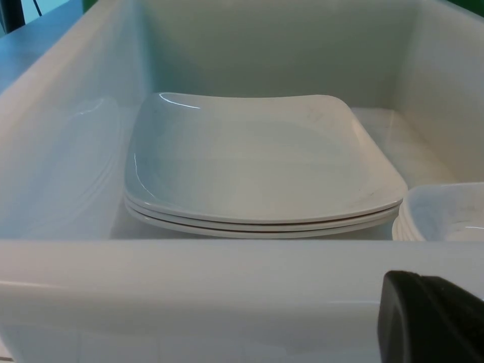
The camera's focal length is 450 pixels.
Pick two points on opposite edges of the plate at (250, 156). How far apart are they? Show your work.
Actual size ≈ 23.7 cm
Opposite edges: (126, 163), (395, 169)
Size in the image = √((395 − 126)² + (169 − 163)²) = 269 px
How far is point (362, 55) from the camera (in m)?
0.579
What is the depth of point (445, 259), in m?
0.142
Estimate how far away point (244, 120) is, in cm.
51.6
